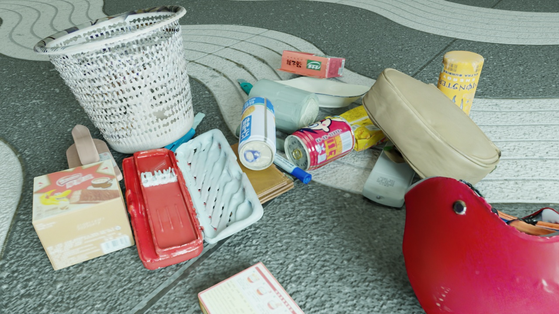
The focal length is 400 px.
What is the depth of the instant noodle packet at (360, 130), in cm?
68.5
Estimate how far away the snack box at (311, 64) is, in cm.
88.7
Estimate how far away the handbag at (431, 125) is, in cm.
57.5
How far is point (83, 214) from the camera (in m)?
0.455
